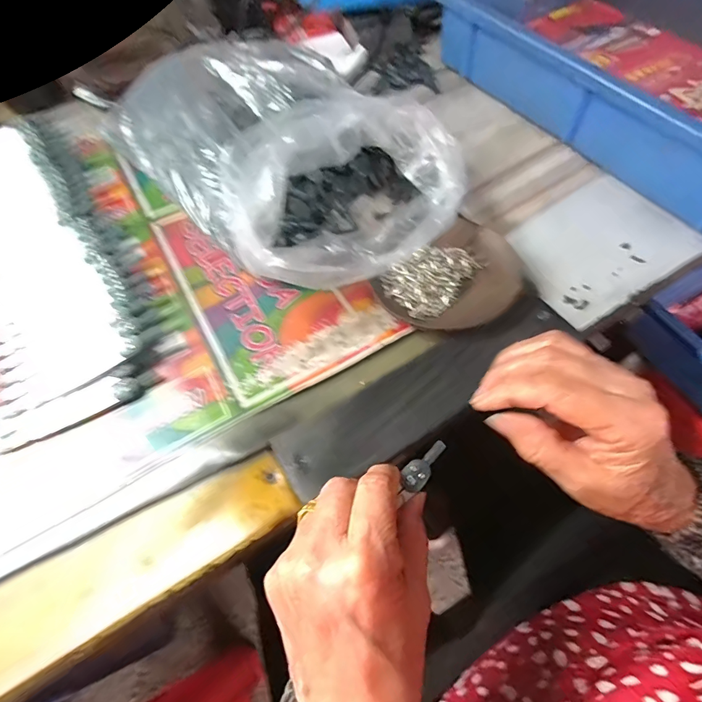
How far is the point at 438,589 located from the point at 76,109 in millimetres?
666

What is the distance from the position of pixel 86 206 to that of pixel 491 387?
15.15 inches

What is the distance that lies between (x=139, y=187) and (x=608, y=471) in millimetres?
456

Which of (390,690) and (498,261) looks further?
(498,261)

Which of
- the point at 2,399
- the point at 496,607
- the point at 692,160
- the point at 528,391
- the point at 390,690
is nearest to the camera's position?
the point at 390,690

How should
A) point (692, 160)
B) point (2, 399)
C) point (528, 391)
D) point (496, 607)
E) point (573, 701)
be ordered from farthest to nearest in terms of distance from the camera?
point (496, 607), point (692, 160), point (2, 399), point (573, 701), point (528, 391)

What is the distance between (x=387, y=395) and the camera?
11.42 inches

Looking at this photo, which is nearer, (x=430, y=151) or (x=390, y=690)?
(x=390, y=690)

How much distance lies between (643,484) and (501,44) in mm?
423

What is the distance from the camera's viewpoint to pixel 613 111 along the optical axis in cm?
35.8

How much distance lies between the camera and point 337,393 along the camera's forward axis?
0.292m

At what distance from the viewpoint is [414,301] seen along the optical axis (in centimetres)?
31.3

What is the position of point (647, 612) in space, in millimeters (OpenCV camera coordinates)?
(212, 187, 296)

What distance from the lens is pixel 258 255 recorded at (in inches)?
10.87

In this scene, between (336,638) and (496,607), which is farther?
(496,607)

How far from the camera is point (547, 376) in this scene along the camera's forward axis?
212 millimetres

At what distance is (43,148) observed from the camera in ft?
1.376

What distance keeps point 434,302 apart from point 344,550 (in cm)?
19.7

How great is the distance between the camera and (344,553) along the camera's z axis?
16.9 centimetres

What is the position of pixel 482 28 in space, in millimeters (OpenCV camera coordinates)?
(132, -323, 415)

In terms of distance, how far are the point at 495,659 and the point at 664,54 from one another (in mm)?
670

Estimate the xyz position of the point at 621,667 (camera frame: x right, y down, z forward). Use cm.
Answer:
(15.4, 18.0, 23.5)

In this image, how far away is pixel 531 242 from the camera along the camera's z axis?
364mm
